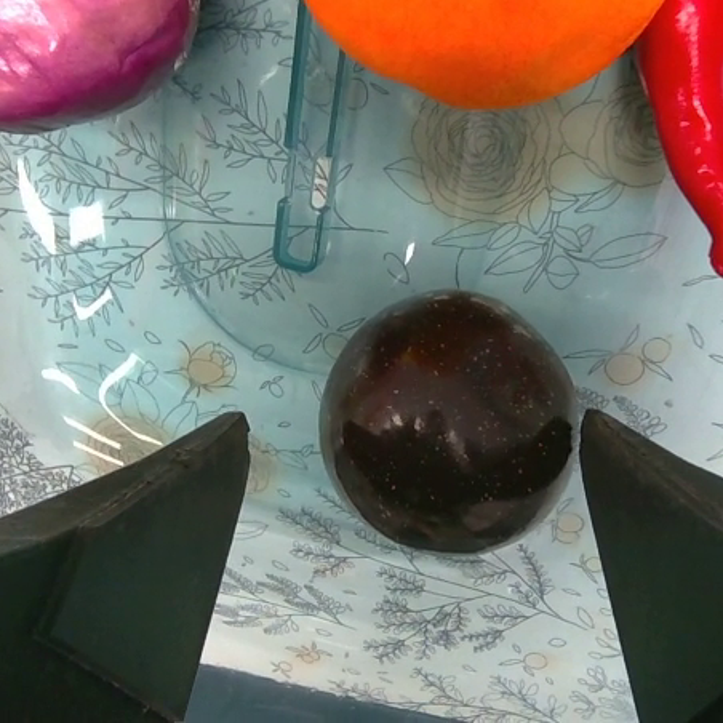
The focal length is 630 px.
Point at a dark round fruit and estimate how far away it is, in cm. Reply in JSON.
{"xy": [448, 407], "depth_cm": 12.8}
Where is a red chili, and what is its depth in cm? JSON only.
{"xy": [683, 50], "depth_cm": 12.8}
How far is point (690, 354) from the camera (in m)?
0.182
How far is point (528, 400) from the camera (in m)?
0.132
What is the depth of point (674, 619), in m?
0.095
